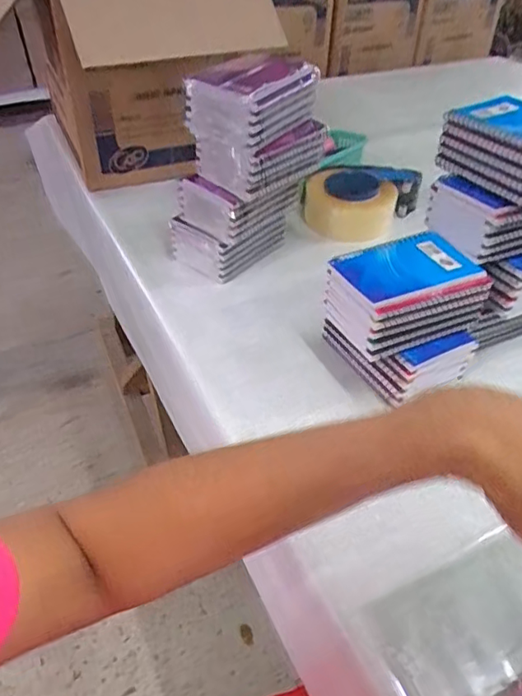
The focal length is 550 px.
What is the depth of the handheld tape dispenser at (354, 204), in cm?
78.0
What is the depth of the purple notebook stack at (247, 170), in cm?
64.8
